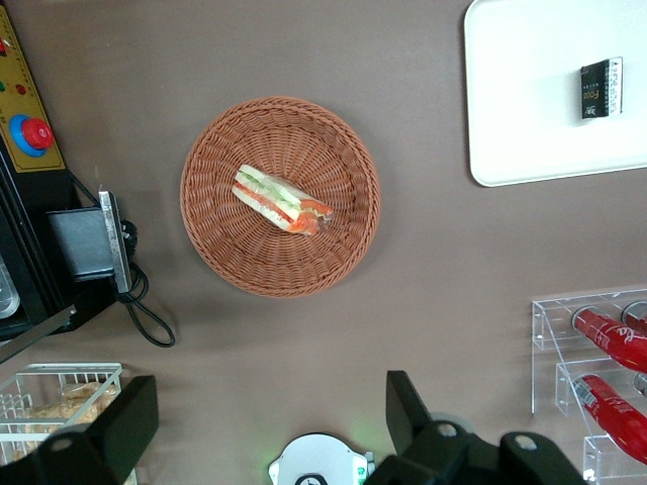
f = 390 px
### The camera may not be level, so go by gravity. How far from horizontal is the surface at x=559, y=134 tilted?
0 deg

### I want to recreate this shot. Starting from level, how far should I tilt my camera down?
75 deg

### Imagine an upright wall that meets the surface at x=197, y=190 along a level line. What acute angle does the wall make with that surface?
29 deg

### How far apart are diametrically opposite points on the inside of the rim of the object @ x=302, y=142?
27 cm

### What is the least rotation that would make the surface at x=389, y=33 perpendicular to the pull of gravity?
0 deg

